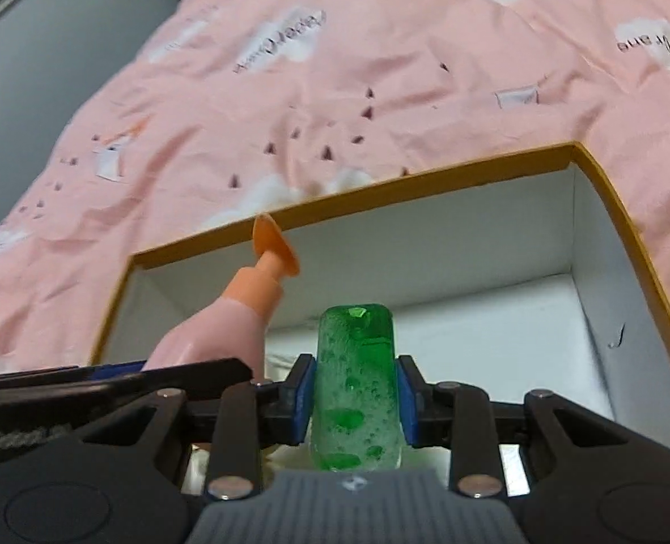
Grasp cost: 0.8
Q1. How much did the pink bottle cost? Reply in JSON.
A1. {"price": null, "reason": "can't tell from the photo"}

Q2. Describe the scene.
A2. A black gripper with blue pads holds a green, translucent object with bubbles in it above an open white box with a yellowish-brown rim. A pink bottle with an orange top is to the left of the green object. Behind the box is pink fabric printed with small dark triangles and white shapes.

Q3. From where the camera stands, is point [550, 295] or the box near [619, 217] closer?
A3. the box near [619, 217]

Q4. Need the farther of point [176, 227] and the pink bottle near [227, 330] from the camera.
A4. point [176, 227]

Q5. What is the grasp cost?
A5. The grasp cost is 0.8.

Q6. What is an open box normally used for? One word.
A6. Storage

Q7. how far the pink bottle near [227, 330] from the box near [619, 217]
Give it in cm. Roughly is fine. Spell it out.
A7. eighteen centimetres

